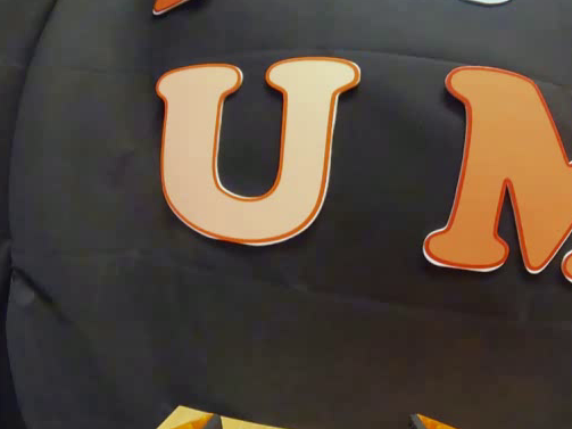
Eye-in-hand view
Along the viewing direction, how far away is the spot at pixel x=485, y=335? Answer in a sentence.
The estimated depth of the spot at pixel x=485, y=335 from the camera is 16.9 in.
From where this photo was taken, how far away is the black cloth wall at x=316, y=338? Answer in a sentence.
The black cloth wall at x=316, y=338 is at a depth of 19.9 in.
Where along the depth axis is the spot at pixel x=204, y=256, counting from the camera? Answer in a sentence.
From the look of it, the spot at pixel x=204, y=256 is 21.4 in from the camera.
The spot at pixel x=235, y=118 or the spot at pixel x=525, y=318, which one's closer? Answer in a sentence.
For the spot at pixel x=525, y=318 versus the spot at pixel x=235, y=118, closer to the camera is the spot at pixel x=525, y=318.
Let me check the distance from the spot at pixel x=357, y=290 to the black cloth wall at x=316, y=338. Answer in a sentence.
The spot at pixel x=357, y=290 and the black cloth wall at x=316, y=338 sit about 4.2 in from each other.
If I'm looking through this camera, how far away is the spot at pixel x=289, y=147? Answer in a sentence.
The estimated depth of the spot at pixel x=289, y=147 from the camera is 19.5 in.
quick q: the spot at pixel x=259, y=278 under 10 in from the cam?
no
